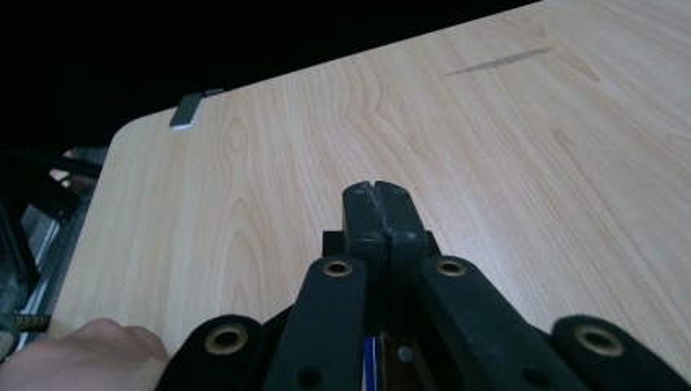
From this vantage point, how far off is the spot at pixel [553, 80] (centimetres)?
26.6 cm or so.
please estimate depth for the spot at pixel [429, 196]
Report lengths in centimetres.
It's roughly 22.4 cm from the lens.
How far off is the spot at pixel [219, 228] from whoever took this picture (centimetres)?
24.1 cm from the camera.
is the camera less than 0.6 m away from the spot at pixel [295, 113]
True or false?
true
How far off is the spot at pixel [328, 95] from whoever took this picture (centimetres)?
Estimated at 31.1 cm.
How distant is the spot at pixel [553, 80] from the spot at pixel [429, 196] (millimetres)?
Approximately 142 mm.
